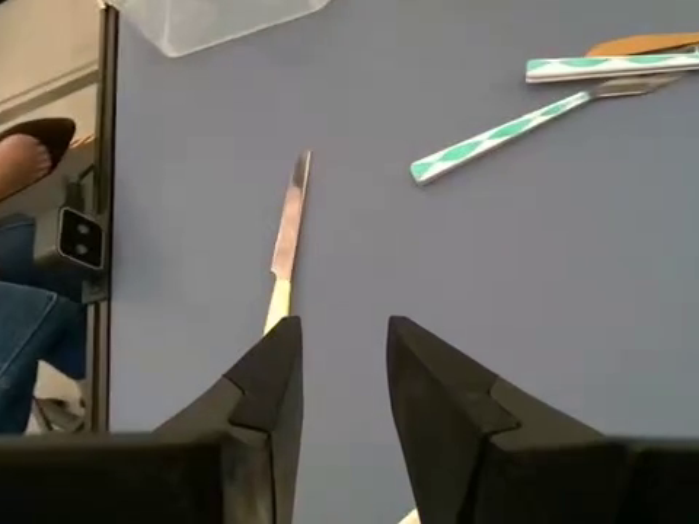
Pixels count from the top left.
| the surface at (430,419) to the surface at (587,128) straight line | 29.6 centimetres |
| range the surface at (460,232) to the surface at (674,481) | 28.3 centimetres |
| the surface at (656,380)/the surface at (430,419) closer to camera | The surface at (430,419) |
